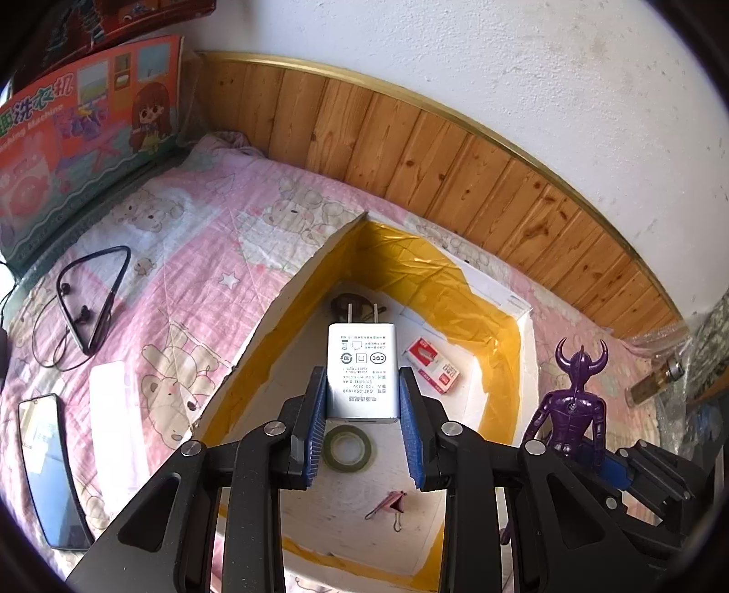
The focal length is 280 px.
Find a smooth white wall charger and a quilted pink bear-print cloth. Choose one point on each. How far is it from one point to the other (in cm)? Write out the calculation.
Smooth white wall charger: pixel (362, 372), depth ≈ 11.3 cm
Quilted pink bear-print cloth: pixel (192, 256), depth ≈ 32.6 cm
Gap in the image plane ≈ 24.4 cm
Depth gap = 32.6 - 11.3 = 21.3 cm
Distance = √(gap in the image plane² + depth gap²) = √(24.4² + 21.3²) = 32.4 cm
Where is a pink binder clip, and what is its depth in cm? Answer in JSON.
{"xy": [387, 504], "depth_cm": 20.1}
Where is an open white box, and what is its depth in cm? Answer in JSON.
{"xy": [524, 365], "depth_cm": 25.0}
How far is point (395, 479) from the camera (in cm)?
24.1
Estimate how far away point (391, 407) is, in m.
0.107
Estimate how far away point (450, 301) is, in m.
0.328
